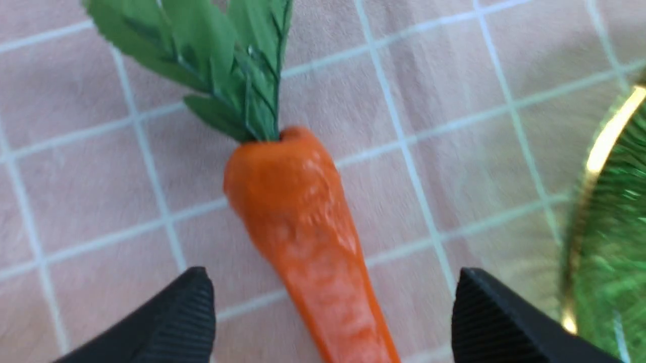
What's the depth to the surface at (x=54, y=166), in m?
Looking through the camera, the surface at (x=54, y=166) is about 0.187 metres away.

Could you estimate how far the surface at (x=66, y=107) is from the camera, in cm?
The range from the camera to the surface at (x=66, y=107) is 18.8 centimetres.

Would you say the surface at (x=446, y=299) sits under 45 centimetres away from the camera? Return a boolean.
true

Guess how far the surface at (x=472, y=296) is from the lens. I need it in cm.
The depth of the surface at (x=472, y=296) is 10.6 centimetres.

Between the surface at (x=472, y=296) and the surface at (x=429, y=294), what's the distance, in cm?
Taking depth into account, the surface at (x=472, y=296) and the surface at (x=429, y=294) are 10.1 centimetres apart.

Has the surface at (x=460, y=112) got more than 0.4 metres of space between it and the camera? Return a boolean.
false

